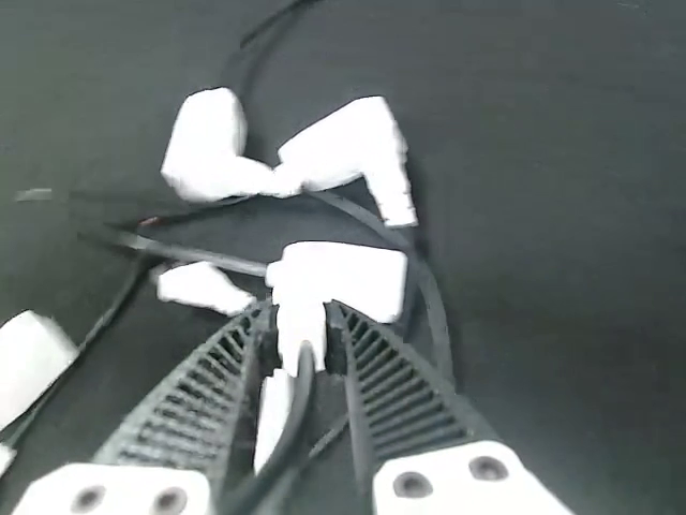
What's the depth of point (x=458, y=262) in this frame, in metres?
About 0.223 m.
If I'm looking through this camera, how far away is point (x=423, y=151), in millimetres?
It's about 244 mm away.
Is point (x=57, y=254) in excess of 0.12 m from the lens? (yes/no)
Yes.
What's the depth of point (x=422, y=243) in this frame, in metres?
It's about 0.228 m away.
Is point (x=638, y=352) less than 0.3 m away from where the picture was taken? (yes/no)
Yes.
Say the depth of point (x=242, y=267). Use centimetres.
23.2 cm, roughly.
